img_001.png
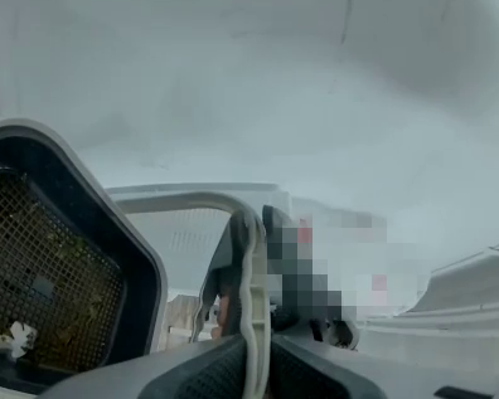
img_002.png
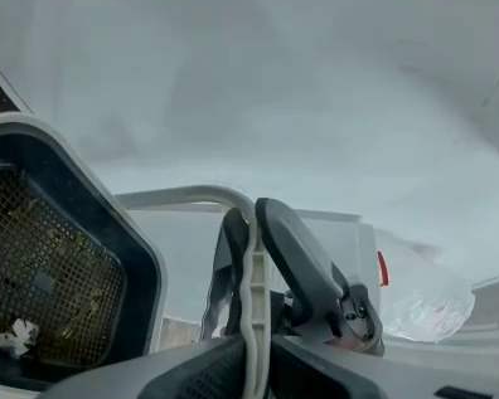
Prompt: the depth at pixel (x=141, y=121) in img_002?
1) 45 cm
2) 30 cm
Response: 2) 30 cm

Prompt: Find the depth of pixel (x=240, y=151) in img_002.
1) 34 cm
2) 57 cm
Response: 1) 34 cm

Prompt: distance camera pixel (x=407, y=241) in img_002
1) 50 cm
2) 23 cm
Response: 1) 50 cm

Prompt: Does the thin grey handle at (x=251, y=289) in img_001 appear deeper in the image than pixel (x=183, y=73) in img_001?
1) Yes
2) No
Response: 2) No

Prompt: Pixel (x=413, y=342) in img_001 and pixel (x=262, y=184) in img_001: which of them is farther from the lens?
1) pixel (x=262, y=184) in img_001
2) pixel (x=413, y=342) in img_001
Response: 2) pixel (x=413, y=342) in img_001

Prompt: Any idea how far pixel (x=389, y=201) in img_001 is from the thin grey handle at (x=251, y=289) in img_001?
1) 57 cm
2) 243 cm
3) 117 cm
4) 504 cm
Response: 1) 57 cm

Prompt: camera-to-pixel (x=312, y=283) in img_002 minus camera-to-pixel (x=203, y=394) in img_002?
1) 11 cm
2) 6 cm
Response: 2) 6 cm

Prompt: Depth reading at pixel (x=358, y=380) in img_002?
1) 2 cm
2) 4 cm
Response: 2) 4 cm

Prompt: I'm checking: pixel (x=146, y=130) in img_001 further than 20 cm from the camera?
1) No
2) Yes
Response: 2) Yes

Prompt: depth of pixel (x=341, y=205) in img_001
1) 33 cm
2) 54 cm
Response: 2) 54 cm

